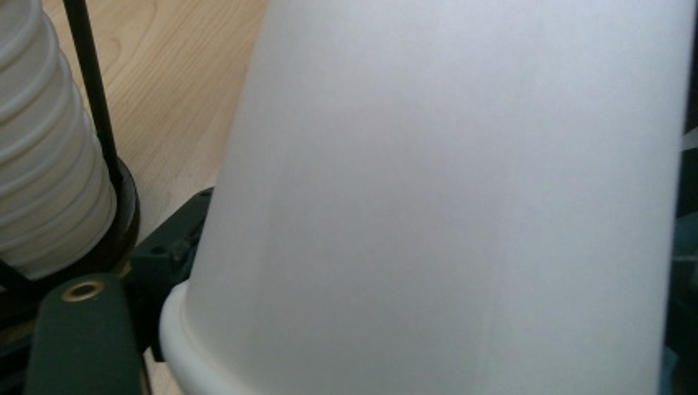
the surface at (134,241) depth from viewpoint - 18.6 cm
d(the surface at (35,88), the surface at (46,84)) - 0.5 cm
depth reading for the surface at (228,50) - 30.0 cm
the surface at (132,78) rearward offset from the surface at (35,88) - 14.2 cm
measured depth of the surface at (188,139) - 23.5 cm
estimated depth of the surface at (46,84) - 11.4 cm
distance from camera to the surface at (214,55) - 29.2 cm
